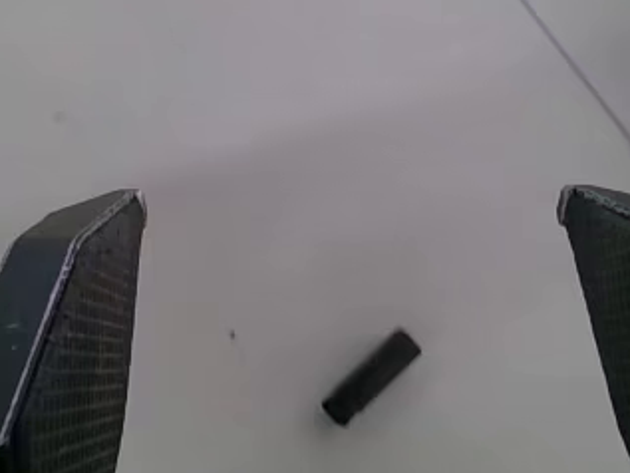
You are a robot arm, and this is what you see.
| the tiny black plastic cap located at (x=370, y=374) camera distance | 7.7 in. |
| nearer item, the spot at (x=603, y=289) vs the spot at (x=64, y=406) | The spot at (x=64, y=406). |
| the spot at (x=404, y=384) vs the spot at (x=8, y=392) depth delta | 5.6 in. |
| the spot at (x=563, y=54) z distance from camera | 11.8 in. |
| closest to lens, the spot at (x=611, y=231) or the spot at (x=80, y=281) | The spot at (x=80, y=281). |
